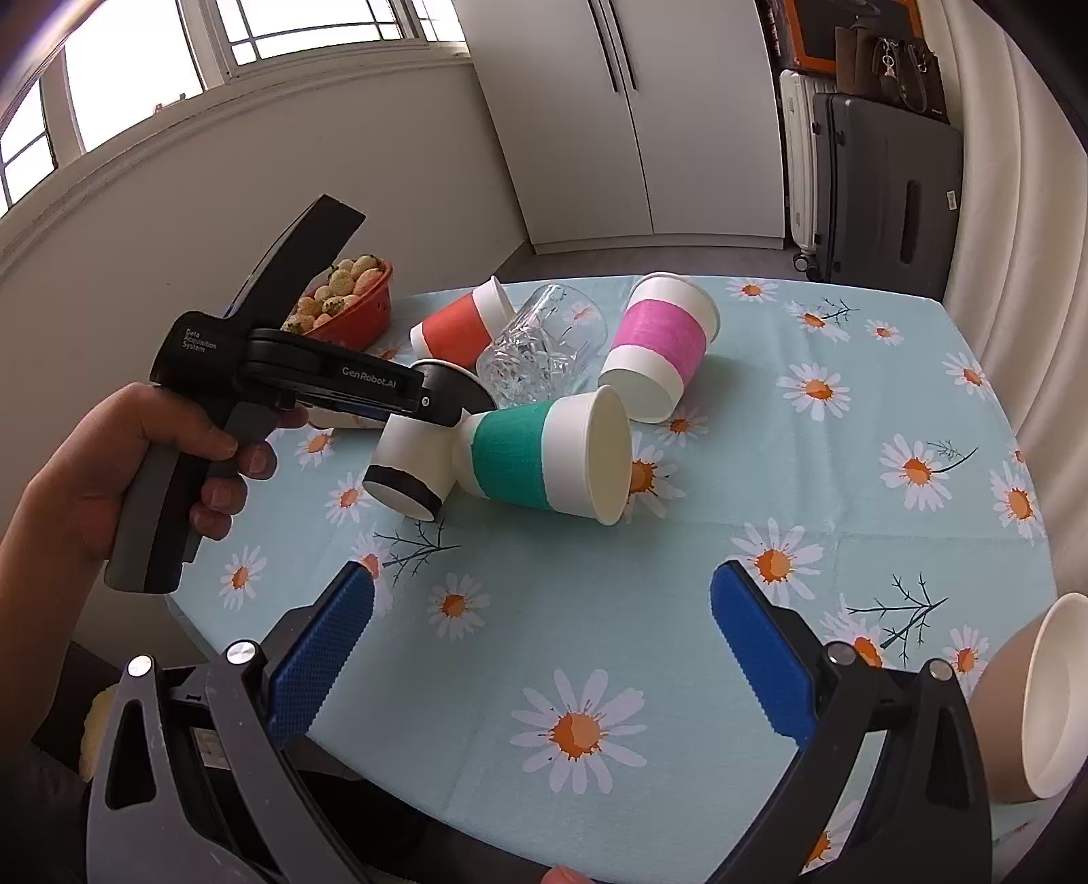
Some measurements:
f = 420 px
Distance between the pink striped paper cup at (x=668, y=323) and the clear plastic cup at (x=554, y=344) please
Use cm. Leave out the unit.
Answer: 8
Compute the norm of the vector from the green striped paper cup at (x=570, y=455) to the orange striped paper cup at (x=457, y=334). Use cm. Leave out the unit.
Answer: 20
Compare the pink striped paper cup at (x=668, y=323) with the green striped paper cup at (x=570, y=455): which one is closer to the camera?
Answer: green striped paper cup
